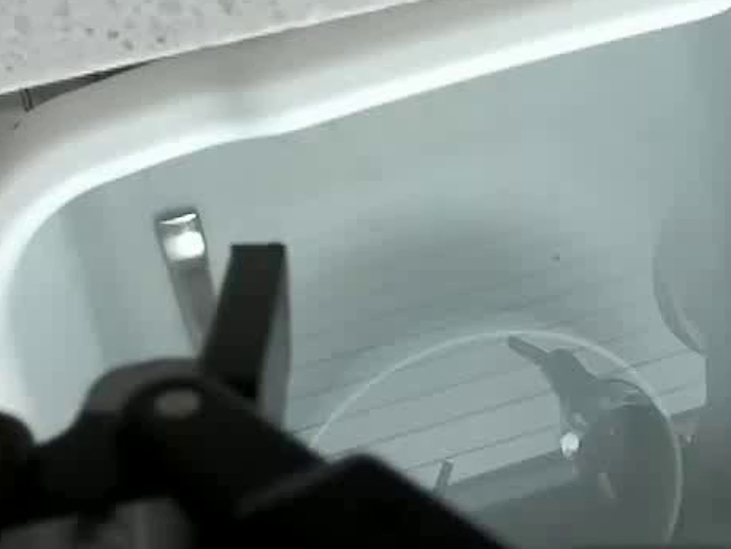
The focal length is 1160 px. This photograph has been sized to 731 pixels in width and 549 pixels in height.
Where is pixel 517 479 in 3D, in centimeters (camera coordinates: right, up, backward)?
(7.3, -9.7, -56.8)

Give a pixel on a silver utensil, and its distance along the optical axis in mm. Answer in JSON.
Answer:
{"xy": [184, 245], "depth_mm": 472}

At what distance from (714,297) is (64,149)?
349 millimetres

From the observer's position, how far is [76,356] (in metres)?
0.394

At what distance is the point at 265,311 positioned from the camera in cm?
13.7

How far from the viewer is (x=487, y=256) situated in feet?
1.678

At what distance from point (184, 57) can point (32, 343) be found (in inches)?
4.03

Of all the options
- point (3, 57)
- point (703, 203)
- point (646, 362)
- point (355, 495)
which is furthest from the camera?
point (646, 362)

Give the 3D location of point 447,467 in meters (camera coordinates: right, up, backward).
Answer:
(0.039, -0.089, -0.556)

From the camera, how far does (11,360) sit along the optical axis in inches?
12.07

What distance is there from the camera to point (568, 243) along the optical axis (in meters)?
0.517

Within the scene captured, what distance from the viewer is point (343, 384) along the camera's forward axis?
0.523 m

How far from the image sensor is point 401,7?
254mm

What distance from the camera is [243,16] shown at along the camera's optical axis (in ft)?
0.796

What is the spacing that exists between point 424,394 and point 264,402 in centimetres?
40.7

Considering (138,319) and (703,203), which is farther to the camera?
(703,203)

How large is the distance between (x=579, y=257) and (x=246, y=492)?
43.6 centimetres

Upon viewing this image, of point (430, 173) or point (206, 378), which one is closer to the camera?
point (206, 378)
